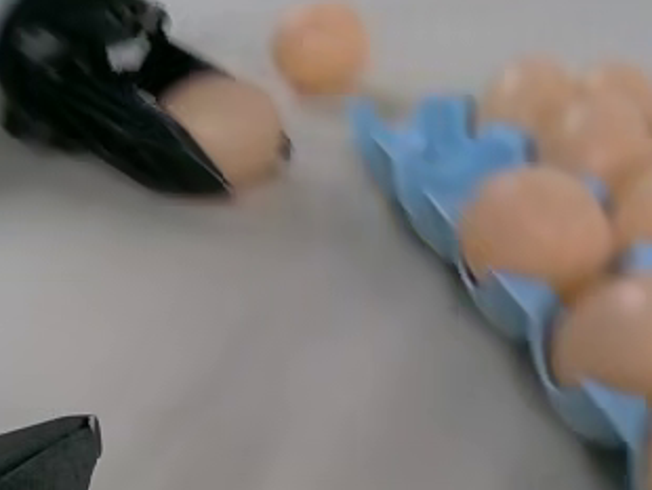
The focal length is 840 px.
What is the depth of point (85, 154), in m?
0.331
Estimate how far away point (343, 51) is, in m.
0.397
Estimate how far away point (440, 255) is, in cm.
29.3
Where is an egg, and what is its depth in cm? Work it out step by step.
Location: (533, 221)
Edges: (467, 210), (614, 248)
Apparent size = √((614 − 467)² + (248 − 210)²) = 152 px
True size ≈ 4.4 cm
Distance from the camera = focal length × true size / apparent size = 840 × 4.4 / 152 = 24.3 cm
